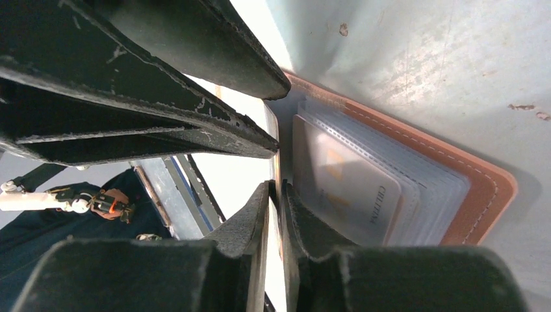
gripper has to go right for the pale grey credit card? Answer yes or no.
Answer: yes
